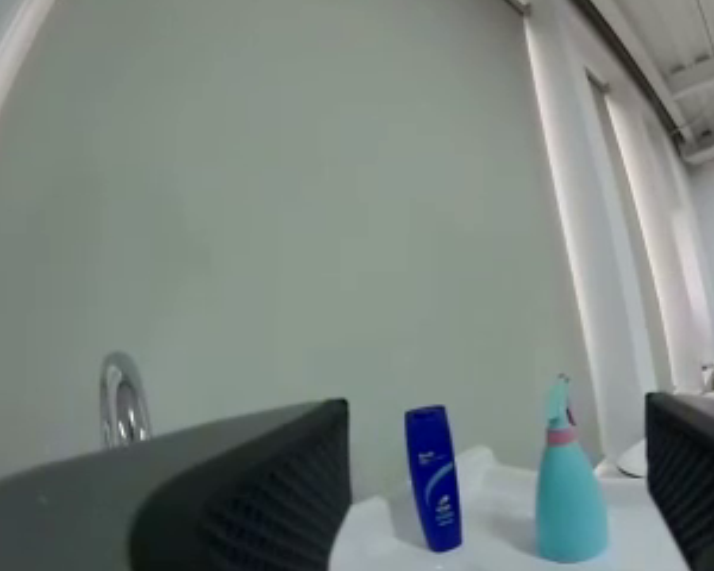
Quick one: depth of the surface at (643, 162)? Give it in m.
1.577

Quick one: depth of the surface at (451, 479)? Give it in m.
0.392

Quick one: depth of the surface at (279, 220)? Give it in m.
0.628

